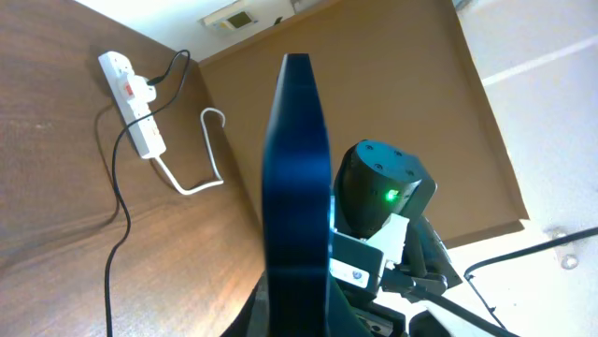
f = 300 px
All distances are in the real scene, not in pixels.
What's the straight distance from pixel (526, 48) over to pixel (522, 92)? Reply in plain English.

I'd say 26.1 centimeters.

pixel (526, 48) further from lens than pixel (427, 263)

Yes.

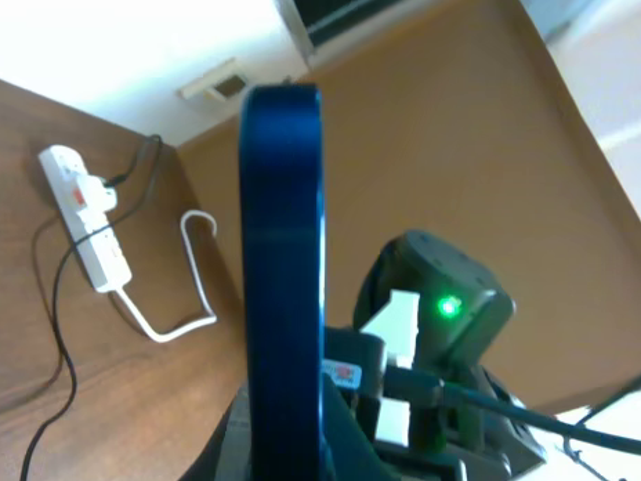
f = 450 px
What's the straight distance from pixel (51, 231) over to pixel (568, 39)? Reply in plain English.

I'd say 203.9 centimeters.

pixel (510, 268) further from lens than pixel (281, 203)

Yes.

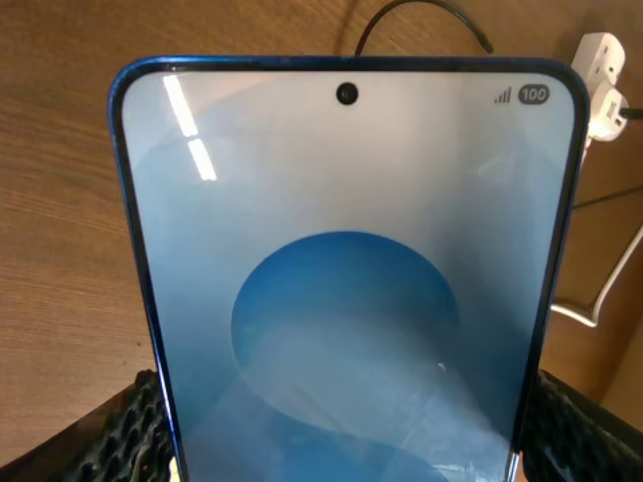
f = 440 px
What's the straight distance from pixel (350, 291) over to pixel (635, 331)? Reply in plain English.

I'd say 87.7 centimeters.

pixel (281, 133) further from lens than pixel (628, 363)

No.

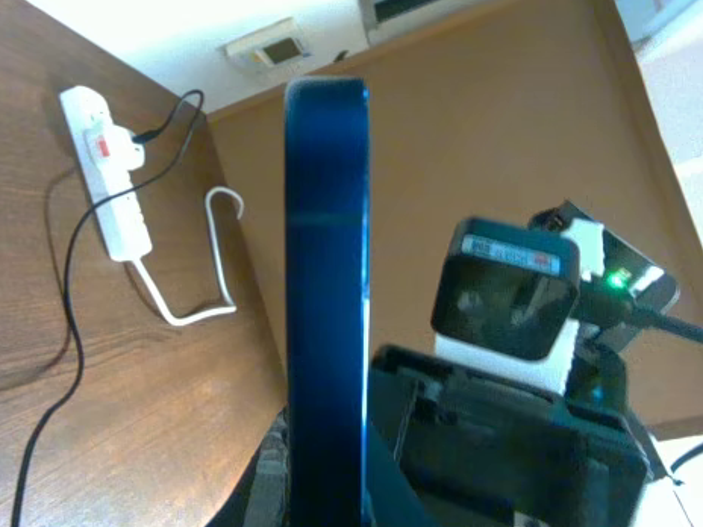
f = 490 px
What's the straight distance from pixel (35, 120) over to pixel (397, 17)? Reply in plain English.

I'd say 68.2 centimeters.

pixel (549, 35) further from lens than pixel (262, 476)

Yes.

